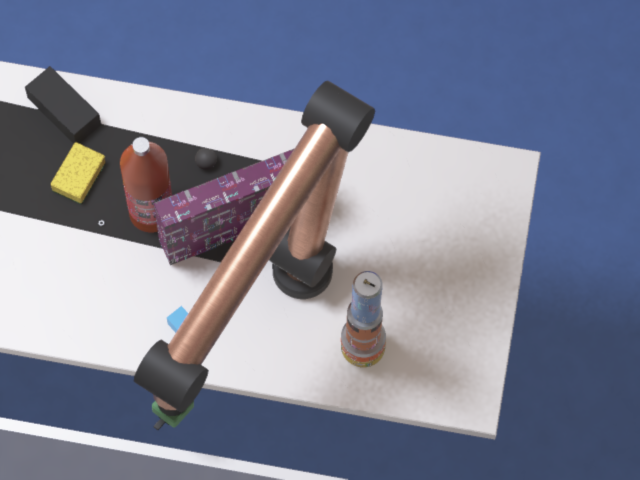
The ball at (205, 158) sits 4.2 m from the camera.
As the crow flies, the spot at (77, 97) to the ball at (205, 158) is 0.3 m.
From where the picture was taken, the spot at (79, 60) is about 5.3 m away.
